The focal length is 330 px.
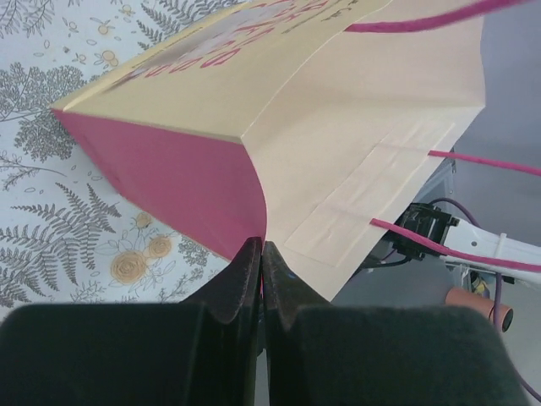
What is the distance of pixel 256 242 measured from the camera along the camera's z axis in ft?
0.44

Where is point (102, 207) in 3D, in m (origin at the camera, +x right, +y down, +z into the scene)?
(-0.175, 0.002, 0.357)

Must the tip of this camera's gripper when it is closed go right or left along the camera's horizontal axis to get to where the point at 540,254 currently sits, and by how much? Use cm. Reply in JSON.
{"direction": "right", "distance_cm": 36.6}

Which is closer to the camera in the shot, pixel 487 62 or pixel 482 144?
pixel 487 62

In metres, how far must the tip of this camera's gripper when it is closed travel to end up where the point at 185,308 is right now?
0.12

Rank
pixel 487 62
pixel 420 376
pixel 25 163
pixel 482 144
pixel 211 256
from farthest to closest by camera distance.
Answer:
pixel 482 144 > pixel 487 62 > pixel 211 256 > pixel 25 163 > pixel 420 376

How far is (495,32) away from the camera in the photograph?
56.6 cm

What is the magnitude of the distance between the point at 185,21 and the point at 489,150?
2.112 feet

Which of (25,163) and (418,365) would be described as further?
(25,163)

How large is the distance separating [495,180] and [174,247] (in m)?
0.68

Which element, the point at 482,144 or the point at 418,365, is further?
the point at 482,144

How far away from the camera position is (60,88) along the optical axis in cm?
31.6

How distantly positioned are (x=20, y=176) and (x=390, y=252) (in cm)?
61.3

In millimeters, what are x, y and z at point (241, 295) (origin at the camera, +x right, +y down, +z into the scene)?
(-6, 22, 82)

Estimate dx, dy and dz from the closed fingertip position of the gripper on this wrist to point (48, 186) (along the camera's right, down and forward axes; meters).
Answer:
(-0.212, -0.037, 0.176)

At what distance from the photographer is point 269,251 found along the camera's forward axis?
0.400 feet

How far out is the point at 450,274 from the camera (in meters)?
0.85

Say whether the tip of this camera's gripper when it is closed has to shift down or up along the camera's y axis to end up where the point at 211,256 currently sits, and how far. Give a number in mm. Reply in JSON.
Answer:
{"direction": "down", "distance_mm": 50}

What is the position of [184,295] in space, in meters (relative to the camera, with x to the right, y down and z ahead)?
(-0.103, 0.117, 0.432)

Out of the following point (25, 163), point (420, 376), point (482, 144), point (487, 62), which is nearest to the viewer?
point (420, 376)

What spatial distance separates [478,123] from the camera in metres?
0.67

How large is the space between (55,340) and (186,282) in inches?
16.38

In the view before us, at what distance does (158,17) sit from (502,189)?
0.73 metres

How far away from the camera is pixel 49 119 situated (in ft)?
1.04

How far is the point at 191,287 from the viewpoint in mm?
435

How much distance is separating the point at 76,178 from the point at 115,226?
0.06 m

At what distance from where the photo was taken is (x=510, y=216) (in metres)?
0.71
